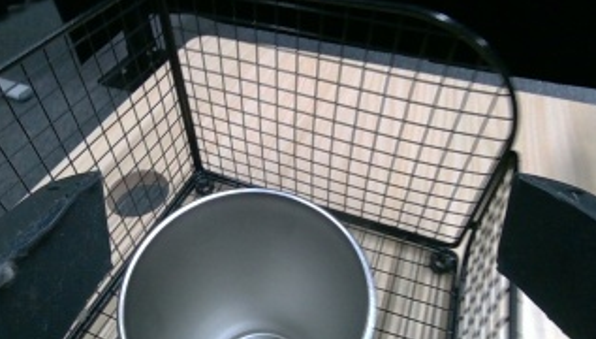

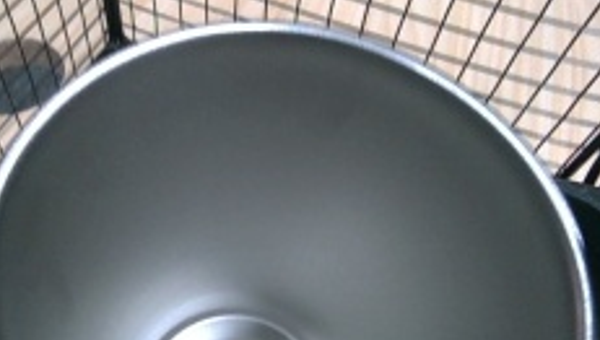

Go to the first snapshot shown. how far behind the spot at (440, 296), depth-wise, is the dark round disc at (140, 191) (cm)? 5.4
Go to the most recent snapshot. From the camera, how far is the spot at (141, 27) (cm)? 27.7
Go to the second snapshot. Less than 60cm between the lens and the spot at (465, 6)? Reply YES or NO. YES
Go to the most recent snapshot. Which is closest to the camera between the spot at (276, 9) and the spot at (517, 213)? spot at (517, 213)
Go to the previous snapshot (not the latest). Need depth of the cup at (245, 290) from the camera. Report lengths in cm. 20.9
